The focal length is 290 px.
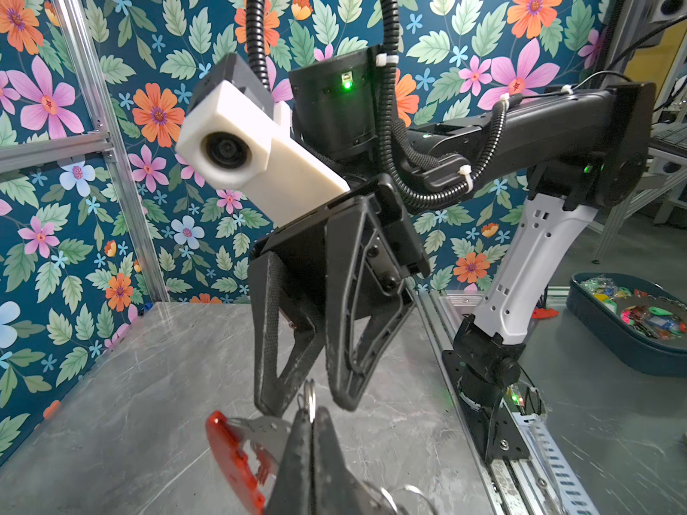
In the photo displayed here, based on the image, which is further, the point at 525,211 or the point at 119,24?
the point at 119,24

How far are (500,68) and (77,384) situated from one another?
40.64 inches

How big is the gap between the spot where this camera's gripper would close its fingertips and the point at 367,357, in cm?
4.2

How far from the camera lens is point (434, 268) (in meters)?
0.80

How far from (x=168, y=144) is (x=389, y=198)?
682mm

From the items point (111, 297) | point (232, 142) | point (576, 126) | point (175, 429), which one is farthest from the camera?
point (111, 297)

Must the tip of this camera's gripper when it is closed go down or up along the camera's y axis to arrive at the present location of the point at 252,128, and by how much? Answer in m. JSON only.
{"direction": "up", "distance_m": 0.102}

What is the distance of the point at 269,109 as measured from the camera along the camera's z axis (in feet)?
0.45

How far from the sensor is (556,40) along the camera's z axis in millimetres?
586

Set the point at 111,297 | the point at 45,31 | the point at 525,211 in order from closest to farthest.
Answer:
1. the point at 525,211
2. the point at 45,31
3. the point at 111,297

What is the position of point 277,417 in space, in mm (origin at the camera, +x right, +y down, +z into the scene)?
(-29, 64, 120)

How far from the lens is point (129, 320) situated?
68.7 centimetres

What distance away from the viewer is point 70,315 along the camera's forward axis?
525 millimetres

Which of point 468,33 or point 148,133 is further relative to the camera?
point 148,133

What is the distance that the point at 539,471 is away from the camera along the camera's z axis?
440 mm

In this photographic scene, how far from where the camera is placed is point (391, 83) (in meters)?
0.20

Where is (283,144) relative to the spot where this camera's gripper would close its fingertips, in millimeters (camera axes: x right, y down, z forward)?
(-19, -103, 45)

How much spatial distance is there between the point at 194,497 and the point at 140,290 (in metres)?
0.55

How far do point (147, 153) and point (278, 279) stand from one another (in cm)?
69.6

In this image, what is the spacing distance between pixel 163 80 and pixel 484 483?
887mm

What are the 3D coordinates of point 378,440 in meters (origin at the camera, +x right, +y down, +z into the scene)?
(0.052, 0.273, 0.464)

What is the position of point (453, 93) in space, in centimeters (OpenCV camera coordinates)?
(21.9, -31.1, 61.4)

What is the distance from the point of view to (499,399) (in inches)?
19.31

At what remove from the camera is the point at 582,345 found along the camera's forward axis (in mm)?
658

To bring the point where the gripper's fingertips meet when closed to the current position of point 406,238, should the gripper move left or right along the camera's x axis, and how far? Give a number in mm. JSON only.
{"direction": "right", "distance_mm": 44}

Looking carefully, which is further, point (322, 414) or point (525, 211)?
point (525, 211)

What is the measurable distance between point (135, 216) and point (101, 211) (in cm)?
8.1
